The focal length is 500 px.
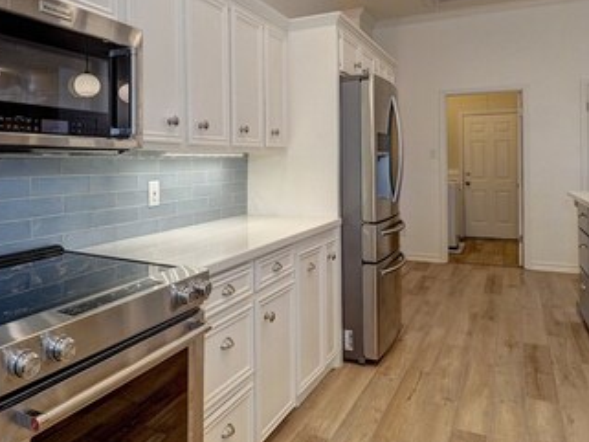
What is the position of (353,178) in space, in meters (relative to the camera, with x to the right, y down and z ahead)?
(0.35, -0.28, 3.25)

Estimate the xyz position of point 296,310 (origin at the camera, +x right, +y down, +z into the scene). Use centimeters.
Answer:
(-1, 44, 260)

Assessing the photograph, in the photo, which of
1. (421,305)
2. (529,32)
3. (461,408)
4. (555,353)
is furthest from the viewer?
(529,32)

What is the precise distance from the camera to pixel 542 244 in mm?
6190

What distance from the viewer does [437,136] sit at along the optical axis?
255 inches

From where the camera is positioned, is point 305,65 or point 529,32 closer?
point 305,65

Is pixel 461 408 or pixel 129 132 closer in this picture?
pixel 129 132

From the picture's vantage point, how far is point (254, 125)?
279 centimetres

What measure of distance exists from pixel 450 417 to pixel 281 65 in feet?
7.13

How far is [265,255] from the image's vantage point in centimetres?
223

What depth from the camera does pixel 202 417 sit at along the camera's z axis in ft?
5.70

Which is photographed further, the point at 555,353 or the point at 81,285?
the point at 555,353

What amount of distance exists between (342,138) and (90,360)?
2.35m

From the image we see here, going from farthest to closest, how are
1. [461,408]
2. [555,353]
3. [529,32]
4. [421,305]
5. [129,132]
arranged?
1. [529,32]
2. [421,305]
3. [555,353]
4. [461,408]
5. [129,132]

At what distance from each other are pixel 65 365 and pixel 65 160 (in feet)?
3.36

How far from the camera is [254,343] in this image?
218 cm

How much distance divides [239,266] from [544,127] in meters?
5.25

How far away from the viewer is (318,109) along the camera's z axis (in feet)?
10.6

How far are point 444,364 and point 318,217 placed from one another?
48.8 inches

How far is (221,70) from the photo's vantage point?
2.42 m

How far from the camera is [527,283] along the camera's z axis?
560 cm

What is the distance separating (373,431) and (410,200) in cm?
440

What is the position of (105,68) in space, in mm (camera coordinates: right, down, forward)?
(-640, -515, 1594)
